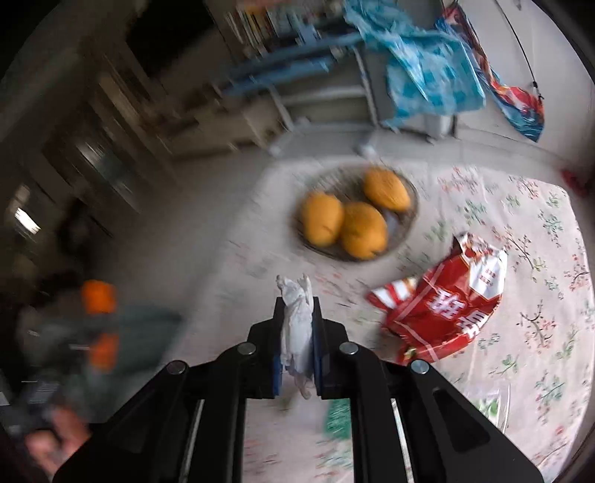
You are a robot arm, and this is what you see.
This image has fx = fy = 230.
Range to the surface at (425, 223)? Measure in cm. approx. 22.1 cm
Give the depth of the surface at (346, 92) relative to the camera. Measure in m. approx. 1.038 m
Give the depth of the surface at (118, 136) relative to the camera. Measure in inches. approx. 107.9 in
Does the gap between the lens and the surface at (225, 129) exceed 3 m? no
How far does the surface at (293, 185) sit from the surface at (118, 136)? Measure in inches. approx. 174.3 in
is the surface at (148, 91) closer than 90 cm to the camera no
